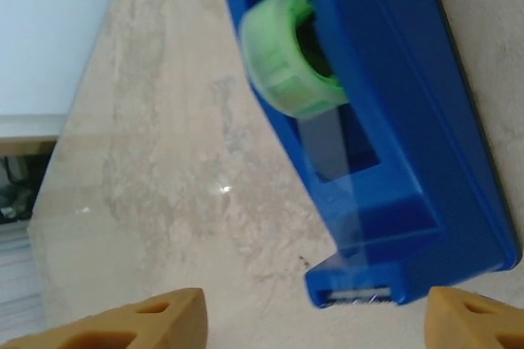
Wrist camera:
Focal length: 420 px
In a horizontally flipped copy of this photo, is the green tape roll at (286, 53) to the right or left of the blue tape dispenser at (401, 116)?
right
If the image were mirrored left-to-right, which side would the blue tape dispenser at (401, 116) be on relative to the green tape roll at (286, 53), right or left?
left
